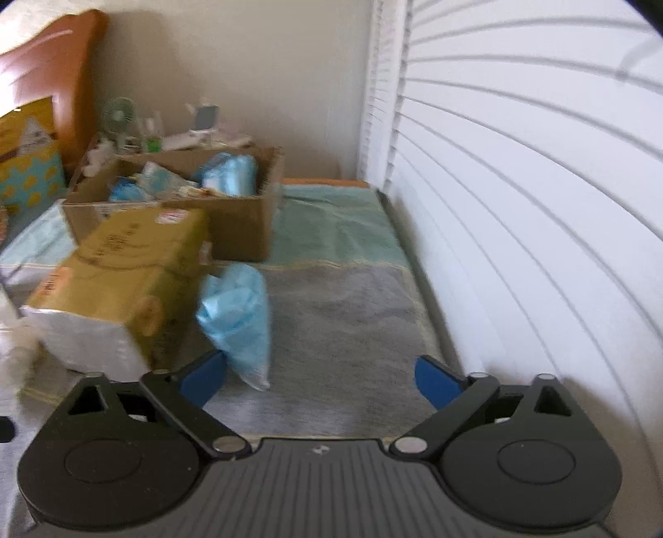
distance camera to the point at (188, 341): 19.0 centimeters
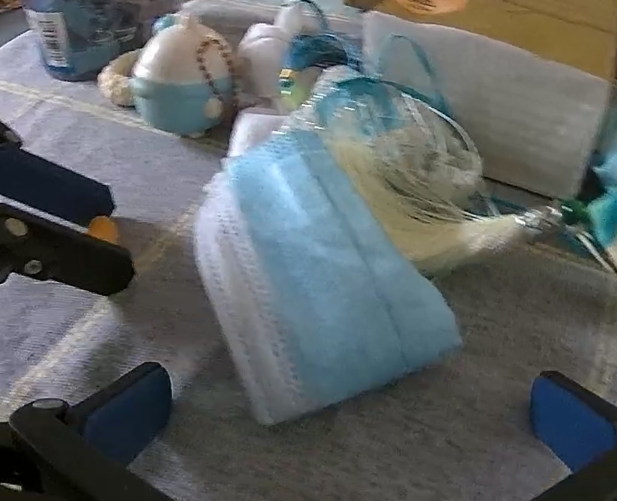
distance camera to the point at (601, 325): 16.3 centimeters
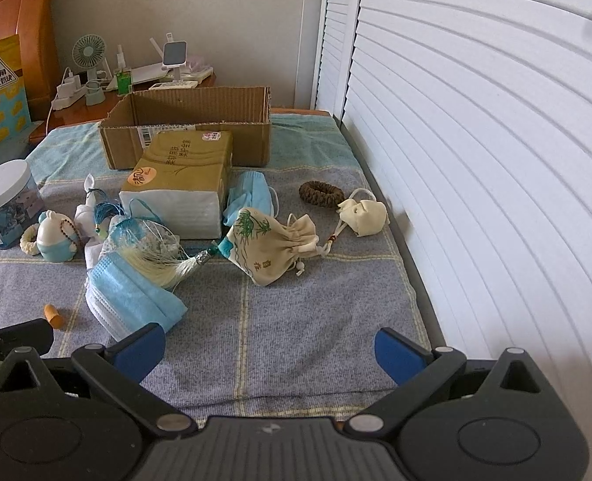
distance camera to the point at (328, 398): 20.5 centimeters
